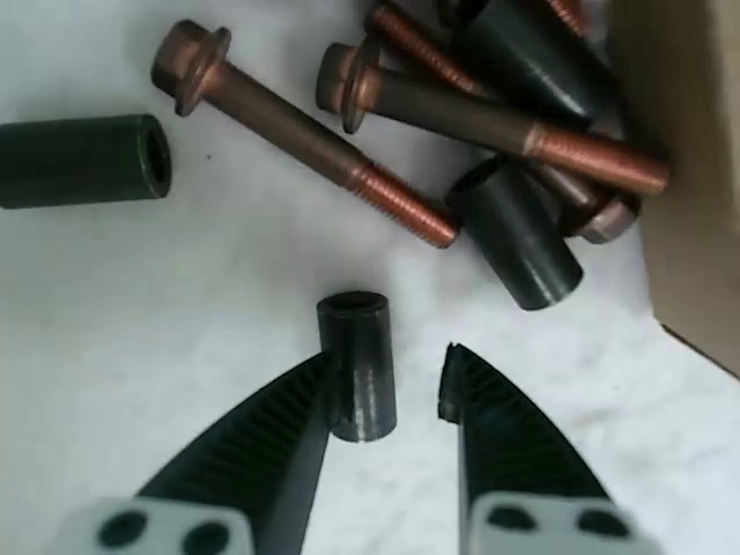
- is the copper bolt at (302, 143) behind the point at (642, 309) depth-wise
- no
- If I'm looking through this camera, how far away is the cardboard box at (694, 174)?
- 117 millimeters
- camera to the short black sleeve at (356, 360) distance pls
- 136 millimeters
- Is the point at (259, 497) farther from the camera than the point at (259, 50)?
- no
